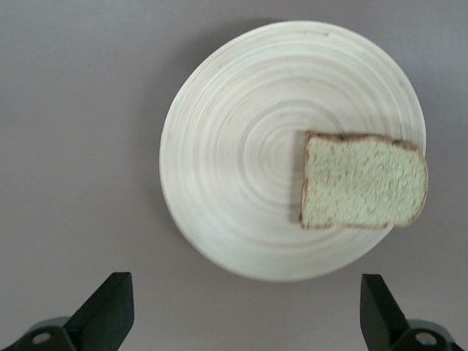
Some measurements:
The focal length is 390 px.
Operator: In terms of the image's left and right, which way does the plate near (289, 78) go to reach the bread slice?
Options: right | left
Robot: right
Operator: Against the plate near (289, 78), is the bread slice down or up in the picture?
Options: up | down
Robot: down
